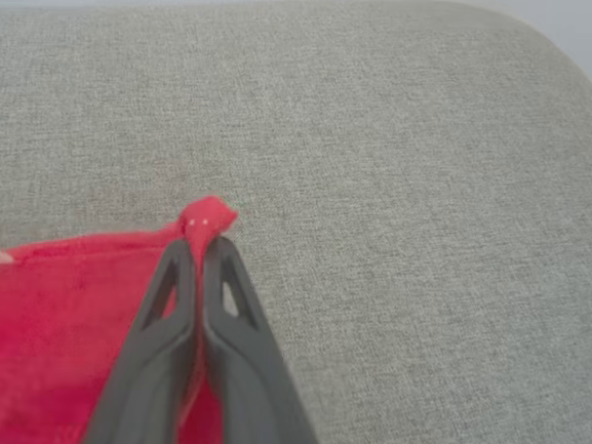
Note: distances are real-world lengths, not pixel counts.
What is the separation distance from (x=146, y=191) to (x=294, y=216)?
0.058 meters

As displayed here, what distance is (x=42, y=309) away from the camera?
0.136 metres

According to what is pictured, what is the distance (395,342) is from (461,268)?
4.5 centimetres

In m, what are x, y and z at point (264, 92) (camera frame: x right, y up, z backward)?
(-0.015, 0.060, -0.233)

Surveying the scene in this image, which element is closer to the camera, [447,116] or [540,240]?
[540,240]

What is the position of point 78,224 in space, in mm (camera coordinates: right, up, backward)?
(-77, 0, -169)

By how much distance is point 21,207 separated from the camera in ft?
0.549

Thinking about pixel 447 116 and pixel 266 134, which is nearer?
pixel 266 134

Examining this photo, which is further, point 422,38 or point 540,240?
point 422,38

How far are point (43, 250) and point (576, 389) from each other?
18.9cm

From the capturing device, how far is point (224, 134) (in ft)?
0.693

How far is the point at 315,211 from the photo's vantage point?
0.200 metres

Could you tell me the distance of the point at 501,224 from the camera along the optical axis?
222 millimetres

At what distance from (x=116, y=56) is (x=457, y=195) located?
0.165m

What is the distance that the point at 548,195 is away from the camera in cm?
24.1

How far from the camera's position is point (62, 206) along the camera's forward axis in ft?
0.562

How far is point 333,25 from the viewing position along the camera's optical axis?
28.1 centimetres
